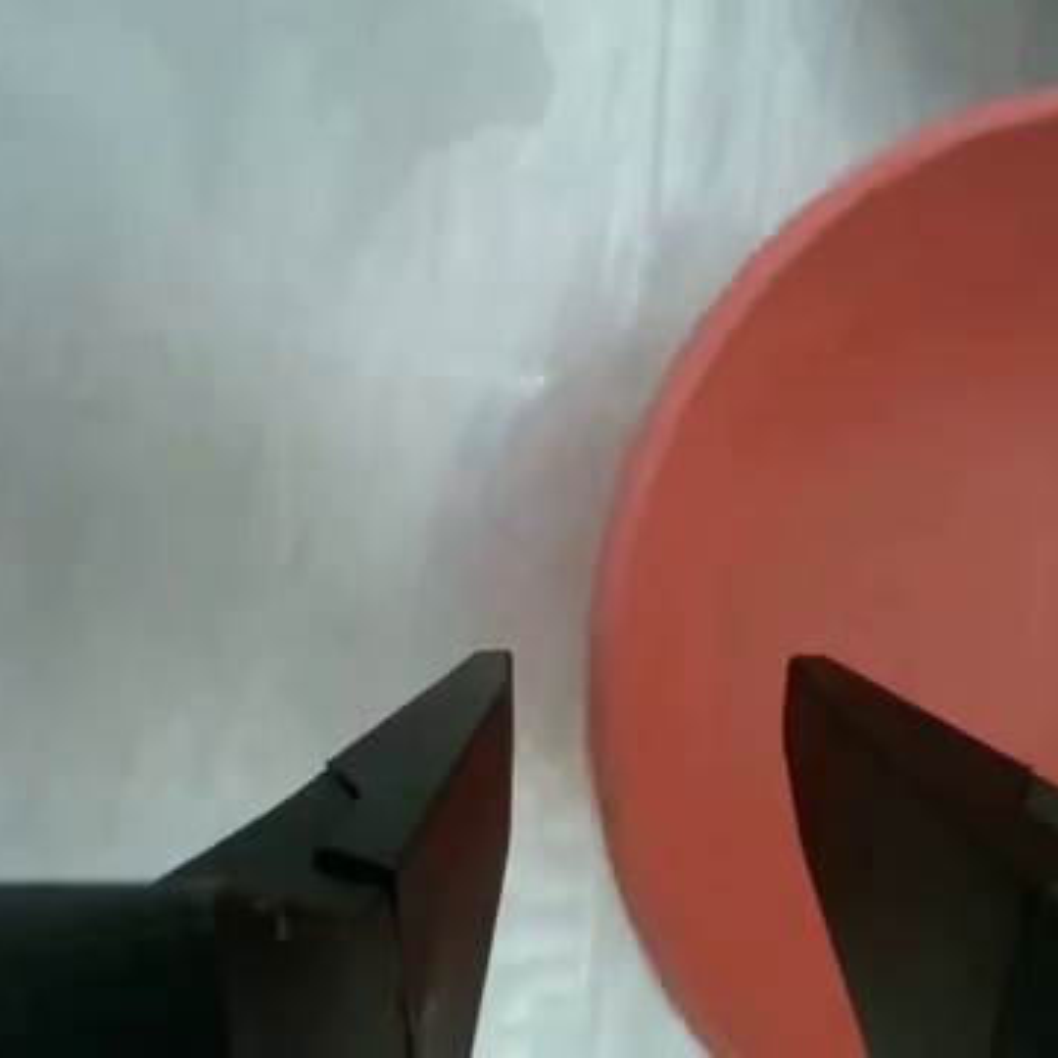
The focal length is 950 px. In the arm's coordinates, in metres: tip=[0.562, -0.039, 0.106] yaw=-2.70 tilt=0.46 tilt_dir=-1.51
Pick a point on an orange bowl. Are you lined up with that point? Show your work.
Orange bowl: at (1056, 465)
Going straight down, the gripper lands at: (512, 643)
Error right in the picture ~ 0.111 m
Error up in the picture ~ 0.038 m
Picture right, in the arm's axes = (cos(yaw), sin(yaw)) = (cos(-2.70), sin(-2.70)) = (-0.904, -0.427)
Picture up, in the arm's axes = (-sin(yaw), cos(yaw)) = (0.427, -0.904)
Move = error right * picture right + error up * picture up = 0.111 * (-0.904, -0.427) + 0.038 * (0.427, -0.904) = (-0.084, -0.082) m
Target = tip + move = (0.562, -0.039) + (-0.084, -0.082) = (0.478, -0.121) m
Length of the move = sqrt((-0.084)**2 + (-0.082)**2) = 0.117 m
Lined up (within 0.02 m)? 0.117 >= 0.02, so no
